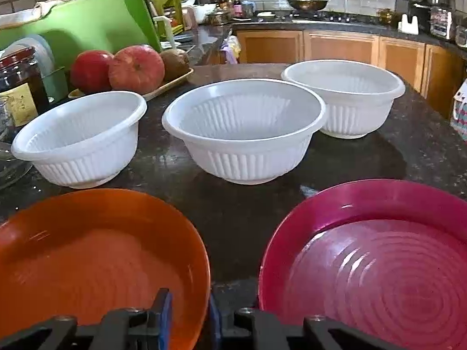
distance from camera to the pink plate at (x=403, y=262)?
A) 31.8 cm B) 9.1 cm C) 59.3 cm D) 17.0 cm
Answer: D)
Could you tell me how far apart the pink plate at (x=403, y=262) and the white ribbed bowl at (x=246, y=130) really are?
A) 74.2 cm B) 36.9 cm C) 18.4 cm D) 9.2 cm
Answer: C)
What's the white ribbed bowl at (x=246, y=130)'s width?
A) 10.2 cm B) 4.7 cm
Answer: A)
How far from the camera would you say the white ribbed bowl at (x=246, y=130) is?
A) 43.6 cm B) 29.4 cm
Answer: B)
